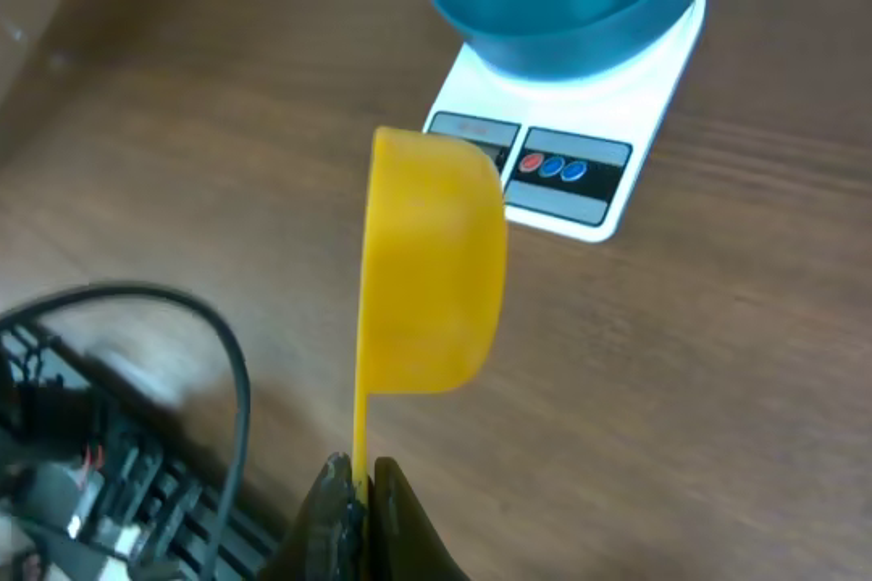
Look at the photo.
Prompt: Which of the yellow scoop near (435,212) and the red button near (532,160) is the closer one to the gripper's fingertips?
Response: yellow scoop

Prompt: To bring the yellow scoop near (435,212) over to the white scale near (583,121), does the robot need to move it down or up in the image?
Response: up

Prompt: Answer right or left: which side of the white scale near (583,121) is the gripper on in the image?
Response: left

